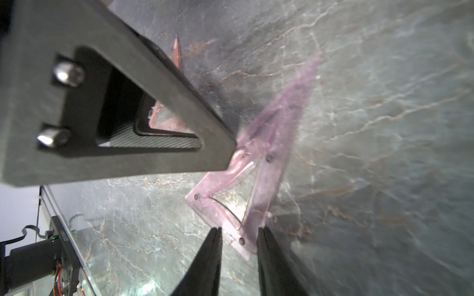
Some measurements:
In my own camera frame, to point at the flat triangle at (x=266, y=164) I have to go up.
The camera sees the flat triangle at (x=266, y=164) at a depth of four inches.
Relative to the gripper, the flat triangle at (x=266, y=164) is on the right.
